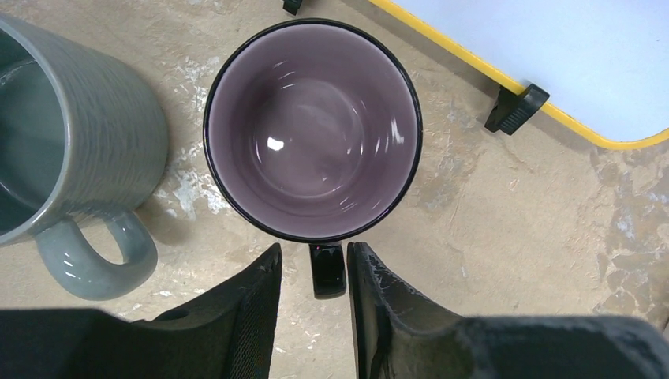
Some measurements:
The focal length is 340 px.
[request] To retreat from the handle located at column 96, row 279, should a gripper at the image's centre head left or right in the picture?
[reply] Right
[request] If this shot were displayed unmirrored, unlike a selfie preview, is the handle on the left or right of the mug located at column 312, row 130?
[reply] Left
